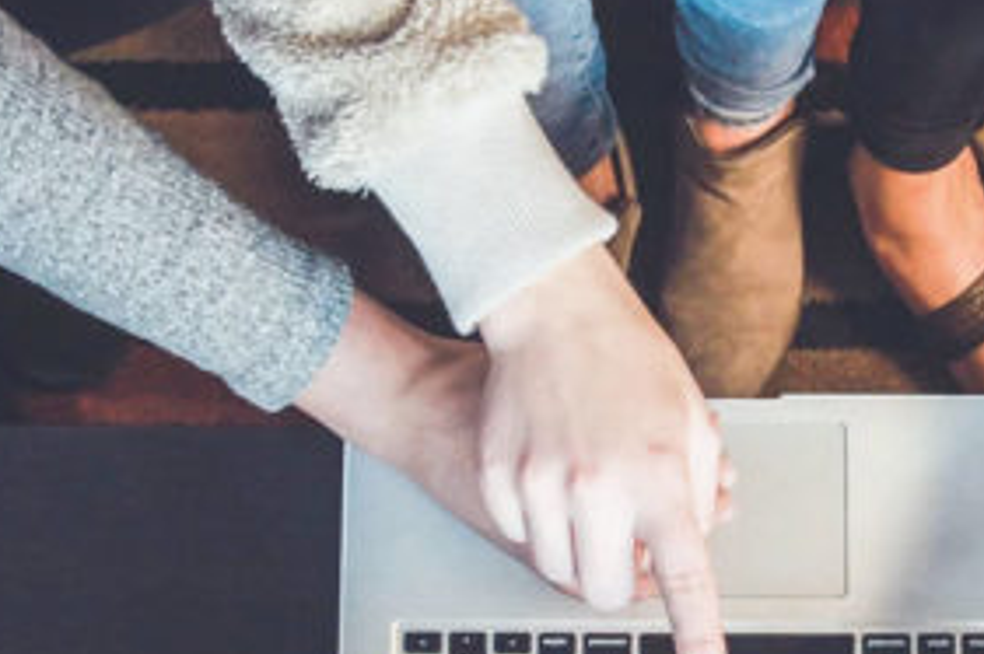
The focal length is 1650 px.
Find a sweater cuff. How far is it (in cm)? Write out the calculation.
Position in the image: (488, 208)
Edge pixels: (421, 138), (548, 271)
Span in the image = sqrt((548 - 421)^2 + (271 - 138)^2) = 184 px
True span ≈ 6.8 cm
Distance from the camera = focal length * true span / span in the image = 1650 * 6.8 / 184 = 61.0 cm
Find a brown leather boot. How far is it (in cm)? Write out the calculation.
Position in the image: (737, 260)
Edge pixels: (723, 396), (751, 145)
Span in the image = sqrt((751 - 723)^2 + (396 - 145)^2) = 253 px
True span ≈ 15.5 cm
Distance from the camera = focal length * true span / span in the image = 1650 * 15.5 / 253 = 101.1 cm
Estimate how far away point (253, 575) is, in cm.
66.3
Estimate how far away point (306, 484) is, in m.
0.663
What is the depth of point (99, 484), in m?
0.664
